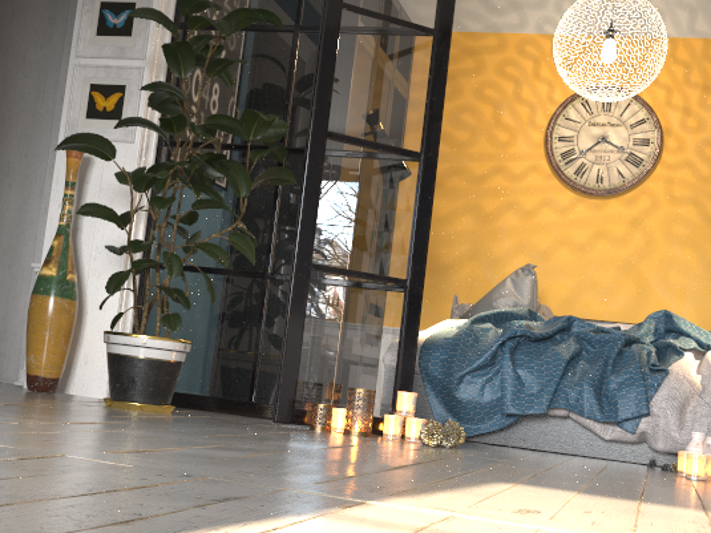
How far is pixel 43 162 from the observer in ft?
19.3

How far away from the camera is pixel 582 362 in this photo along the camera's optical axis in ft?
17.9

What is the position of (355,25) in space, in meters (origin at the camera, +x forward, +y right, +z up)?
(4.96, 0.00, 1.01)

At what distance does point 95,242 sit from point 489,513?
349cm

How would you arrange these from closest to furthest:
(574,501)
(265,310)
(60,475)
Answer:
(60,475)
(574,501)
(265,310)

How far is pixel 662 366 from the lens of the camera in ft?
17.7

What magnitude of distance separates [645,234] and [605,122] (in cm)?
76

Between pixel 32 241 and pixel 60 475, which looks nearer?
pixel 60 475

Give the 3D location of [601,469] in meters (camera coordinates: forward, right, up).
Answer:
(4.38, 0.90, -0.75)

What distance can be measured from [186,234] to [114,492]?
122 inches

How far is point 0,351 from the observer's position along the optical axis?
19.1 ft

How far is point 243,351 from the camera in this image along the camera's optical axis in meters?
5.28

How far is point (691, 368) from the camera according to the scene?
17.7ft

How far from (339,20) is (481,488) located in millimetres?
2620

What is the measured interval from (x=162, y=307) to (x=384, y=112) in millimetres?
1257

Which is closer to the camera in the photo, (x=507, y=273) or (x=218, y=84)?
(x=218, y=84)

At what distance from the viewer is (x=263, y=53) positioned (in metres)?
5.43

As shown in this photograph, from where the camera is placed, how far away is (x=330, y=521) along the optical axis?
5.93 feet

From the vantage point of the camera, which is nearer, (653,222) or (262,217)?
(262,217)

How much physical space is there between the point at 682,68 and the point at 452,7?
2.89 meters

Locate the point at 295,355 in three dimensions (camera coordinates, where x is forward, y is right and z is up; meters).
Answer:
(4.77, -0.24, -0.36)

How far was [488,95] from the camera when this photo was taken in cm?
788

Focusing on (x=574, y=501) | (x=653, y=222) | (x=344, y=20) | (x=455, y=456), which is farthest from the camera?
(x=653, y=222)
